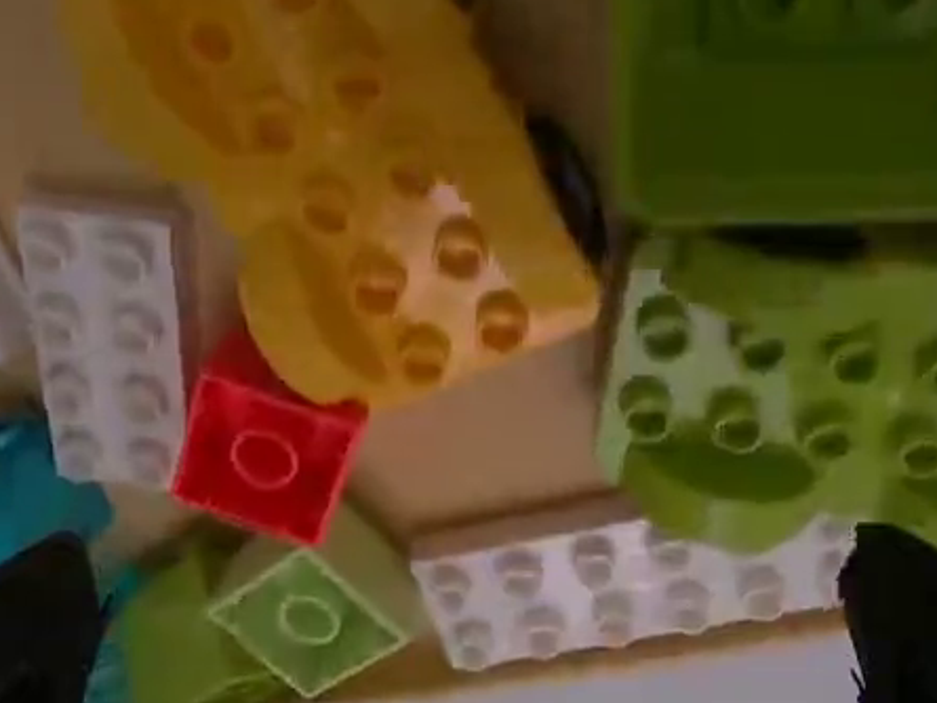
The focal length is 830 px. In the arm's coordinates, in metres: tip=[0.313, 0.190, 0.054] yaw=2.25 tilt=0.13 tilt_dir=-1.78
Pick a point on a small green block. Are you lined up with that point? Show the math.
Small green block: pixel (310, 617)
Where the gripper would land: (500, 363)
Offset right in the image ≈ -0.040 m
Offset up in the image ≈ -0.064 m
Image right, in the arm's axes = (cos(yaw), sin(yaw)) = (cos(2.25), sin(2.25)) = (-0.628, 0.778)
Image up, in the arm's axes = (-sin(yaw), cos(yaw)) = (-0.778, -0.628)
Move = offset right × image right + offset up × image up = -0.040 × (-0.628, 0.778) + (-0.064) × (-0.778, -0.628) = (0.075, 0.009) m
Target = tip + move = (0.313, 0.190) + (0.075, 0.009) = (0.388, 0.199) m
Length of the move = √(0.075² + 0.009²) = 0.076 m
Lined up (within 0.02 m)? 0.076 ≥ 0.02, so no
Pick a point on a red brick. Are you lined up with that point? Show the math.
Red brick: pixel (266, 455)
Where the gripper would land: (500, 363)
Offset right in the image ≈ -0.045 m
Offset up in the image ≈ -0.023 m
Image right, in the arm's axes = (cos(yaw), sin(yaw)) = (cos(2.25), sin(2.25)) = (-0.628, 0.778)
Image up, in the arm's axes = (-sin(yaw), cos(yaw)) = (-0.778, -0.628)
Move = offset right × image right + offset up × image up = -0.045 × (-0.628, 0.778) + (-0.023) × (-0.778, -0.628) = (0.046, -0.021) m
Target = tip + move = (0.313, 0.190) + (0.046, -0.021) = (0.359, 0.169) m
Length of the move = √(0.046² + (-0.021)²) = 0.051 m
Lined up (within 0.02 m)? 0.051 ≥ 0.02, so no
